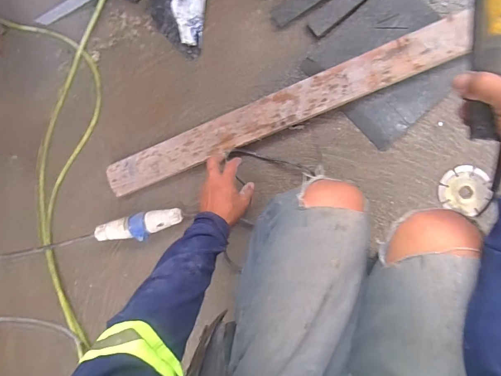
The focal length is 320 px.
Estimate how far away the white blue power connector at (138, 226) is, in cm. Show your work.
Endpoints: (95, 238), (183, 213)
Physical span ~ 21.1 cm
Span in the image = sqrt((183 - 95)**2 + (238 - 213)**2) = 91 px
Distance = focal length * physical span / span in the image = 320 * 21.1 / 91 = 74.2 cm
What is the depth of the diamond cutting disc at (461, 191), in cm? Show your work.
Endpoints: (437, 192), (492, 192)
Physical span ~ 11.3 cm
Span in the image = 492 - 437 = 55 px
Distance = focal length * physical span / span in the image = 320 * 11.3 / 55 = 65.7 cm
